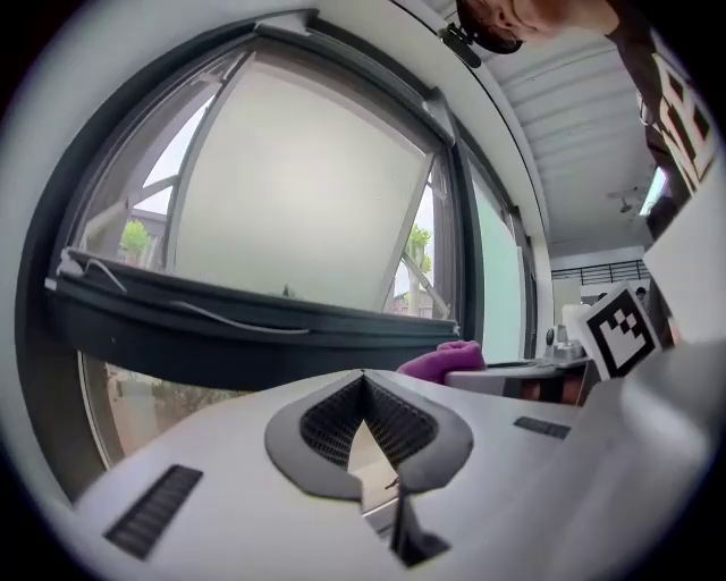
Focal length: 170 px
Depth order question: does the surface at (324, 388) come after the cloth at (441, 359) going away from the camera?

no

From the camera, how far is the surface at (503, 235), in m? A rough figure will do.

It's about 1.07 m away.

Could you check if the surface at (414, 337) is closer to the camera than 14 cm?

no

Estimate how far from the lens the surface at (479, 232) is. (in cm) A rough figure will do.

44 cm or so.

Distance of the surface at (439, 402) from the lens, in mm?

65 mm or so.

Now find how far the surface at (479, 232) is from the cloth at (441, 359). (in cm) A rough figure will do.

47 cm

